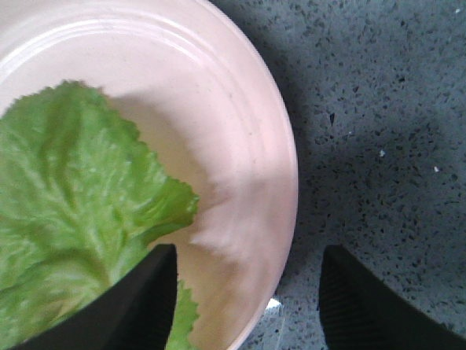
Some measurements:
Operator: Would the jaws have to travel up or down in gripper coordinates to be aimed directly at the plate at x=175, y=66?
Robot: up
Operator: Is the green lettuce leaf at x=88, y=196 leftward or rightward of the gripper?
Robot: left
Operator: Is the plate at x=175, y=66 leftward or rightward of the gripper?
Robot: left
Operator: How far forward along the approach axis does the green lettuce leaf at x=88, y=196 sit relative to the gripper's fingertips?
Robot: about 2.2 in
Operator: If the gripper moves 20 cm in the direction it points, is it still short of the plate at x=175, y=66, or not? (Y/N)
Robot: N
